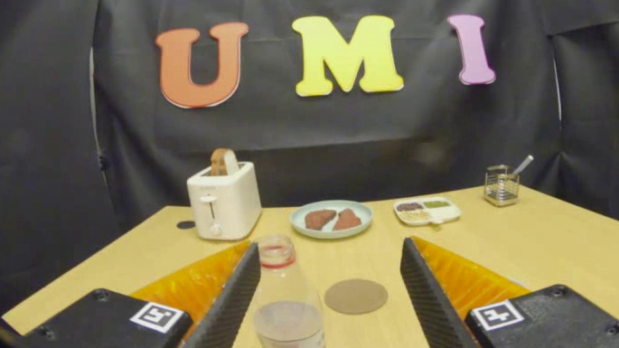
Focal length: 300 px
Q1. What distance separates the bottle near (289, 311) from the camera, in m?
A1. Depth: 0.193 metres.

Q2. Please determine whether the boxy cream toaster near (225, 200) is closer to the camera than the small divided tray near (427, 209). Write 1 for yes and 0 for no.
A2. 1

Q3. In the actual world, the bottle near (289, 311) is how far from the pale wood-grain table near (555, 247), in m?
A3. approx 0.484 metres

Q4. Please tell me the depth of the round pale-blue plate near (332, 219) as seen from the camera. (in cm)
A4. It's about 70.1 centimetres away.

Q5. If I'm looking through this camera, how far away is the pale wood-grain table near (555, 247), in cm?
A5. The depth is 37.7 centimetres.

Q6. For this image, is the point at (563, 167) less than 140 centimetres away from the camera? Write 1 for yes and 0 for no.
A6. 1

